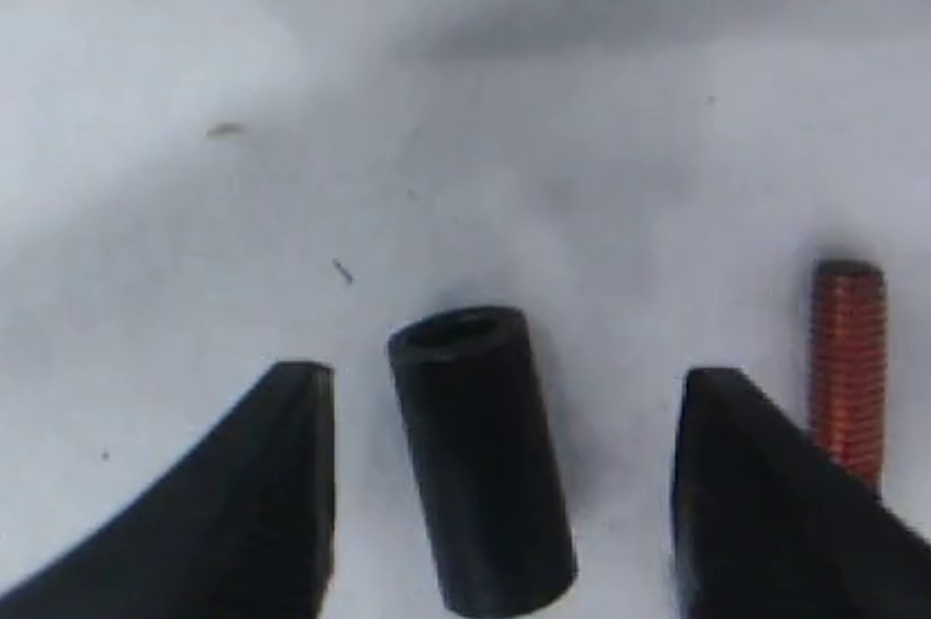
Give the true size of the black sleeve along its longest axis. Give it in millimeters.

39 millimetres

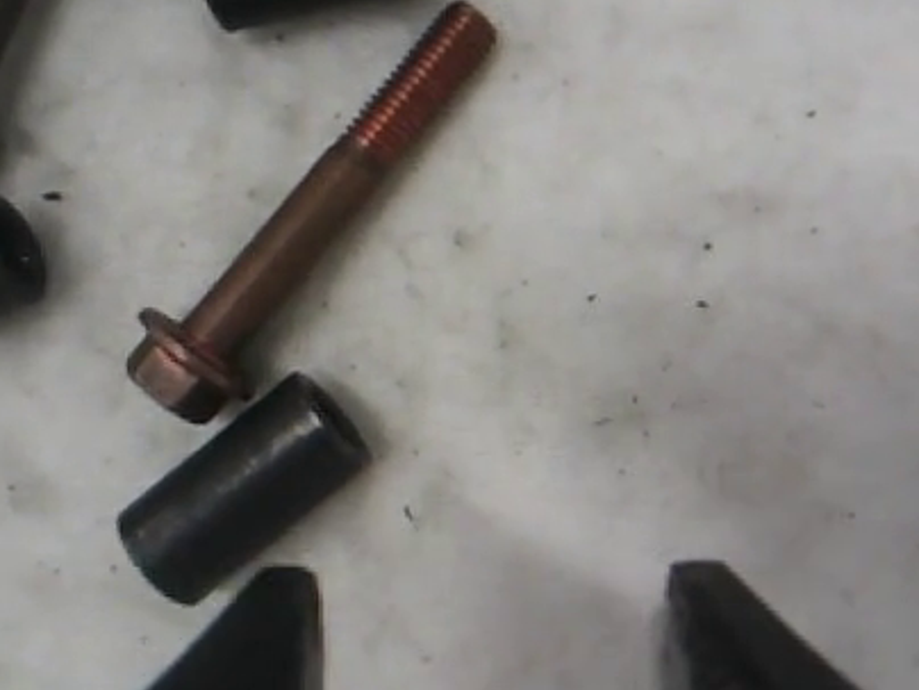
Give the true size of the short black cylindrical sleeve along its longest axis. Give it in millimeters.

37 millimetres

